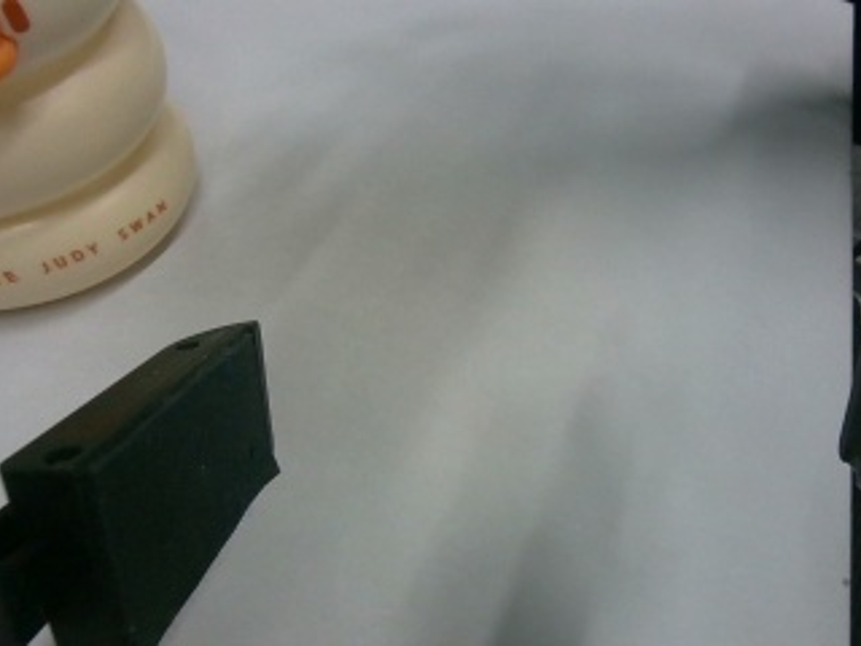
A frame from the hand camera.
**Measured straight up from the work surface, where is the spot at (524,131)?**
Its height is 0 millimeters.

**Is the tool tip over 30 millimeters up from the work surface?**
Yes

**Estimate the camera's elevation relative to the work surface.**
The camera is at 156 millimeters.

